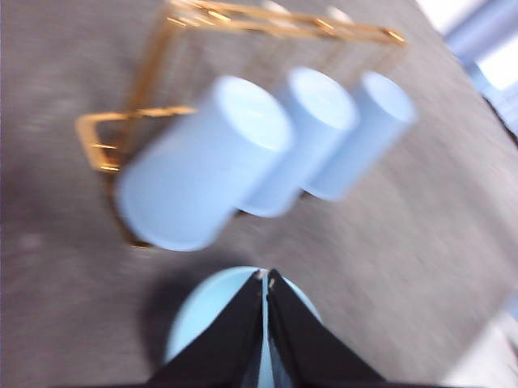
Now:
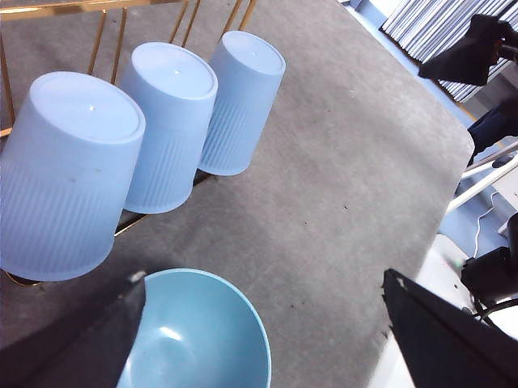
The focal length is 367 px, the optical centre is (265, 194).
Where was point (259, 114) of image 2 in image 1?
[373, 152]
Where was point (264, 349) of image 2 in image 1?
hidden
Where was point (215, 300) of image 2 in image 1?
hidden
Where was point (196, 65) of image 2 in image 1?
[337, 97]
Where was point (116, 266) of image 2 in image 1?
[209, 249]
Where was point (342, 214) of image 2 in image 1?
[416, 267]
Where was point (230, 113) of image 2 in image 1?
[347, 144]
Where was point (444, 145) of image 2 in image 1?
out of view
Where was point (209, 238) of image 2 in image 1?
[289, 249]
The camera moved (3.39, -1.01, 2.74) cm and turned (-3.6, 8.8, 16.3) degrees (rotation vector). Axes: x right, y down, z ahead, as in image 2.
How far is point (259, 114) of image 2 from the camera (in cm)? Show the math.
Match in image 1: (373, 152)
Lens distortion: small
With the camera's turn undone = (373, 152) rotated by (3.6, -8.8, -16.3) degrees = (297, 110)
Shift in x = 297 - 259 = 38 px
Pixels from centre = 297 - 265 = 32 px
Depth = (focal length * move right - pixels from centre * move ahead) / shift = (367 * 3.39 - 32 * 2.74) / 38 = (1244.13 - 87.68) / 38 = 1156.45 / 38 = 30.4 cm
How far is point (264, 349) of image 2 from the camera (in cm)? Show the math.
Match in image 1: hidden, so can't triangulate
Estimated depth ≈ 26.7 cm
